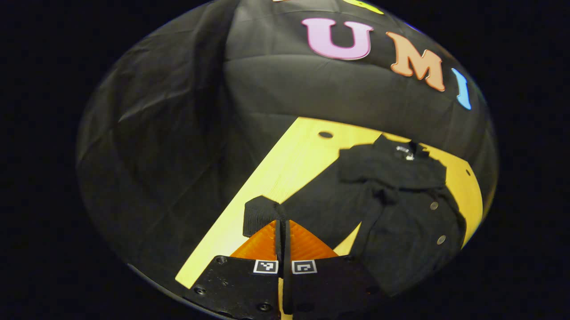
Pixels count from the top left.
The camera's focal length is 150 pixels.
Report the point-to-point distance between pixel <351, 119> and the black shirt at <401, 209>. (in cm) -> 49.1 cm
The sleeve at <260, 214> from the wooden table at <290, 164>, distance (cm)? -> 16.2 cm
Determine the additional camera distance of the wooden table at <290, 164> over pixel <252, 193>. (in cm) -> 6.6 cm
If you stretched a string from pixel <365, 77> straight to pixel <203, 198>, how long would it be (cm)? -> 87.6 cm
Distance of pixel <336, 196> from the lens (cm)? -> 24.1 cm
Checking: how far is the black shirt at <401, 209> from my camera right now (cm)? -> 18.5 cm
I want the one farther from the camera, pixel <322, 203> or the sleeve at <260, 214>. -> Pixel <322, 203>
